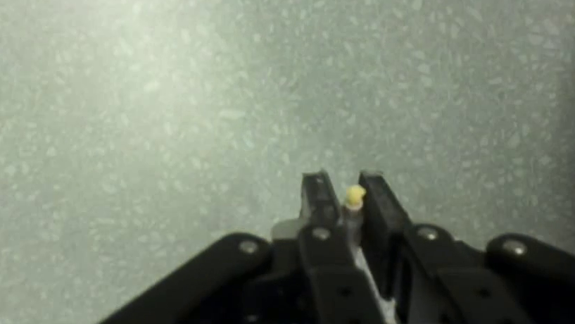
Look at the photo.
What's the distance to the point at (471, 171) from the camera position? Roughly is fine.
9 in.
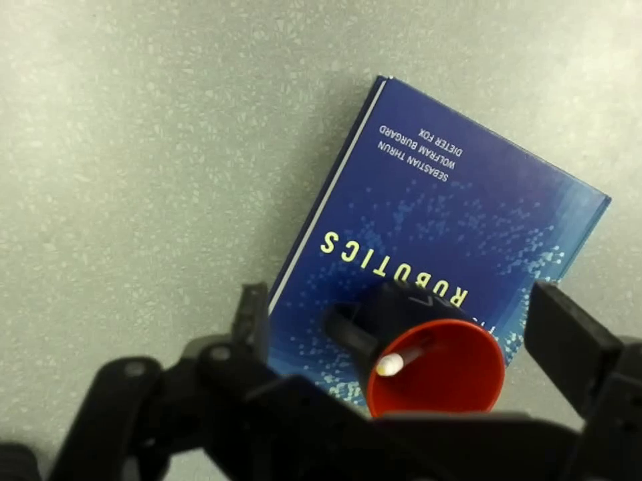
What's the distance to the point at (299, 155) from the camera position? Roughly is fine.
14 in.
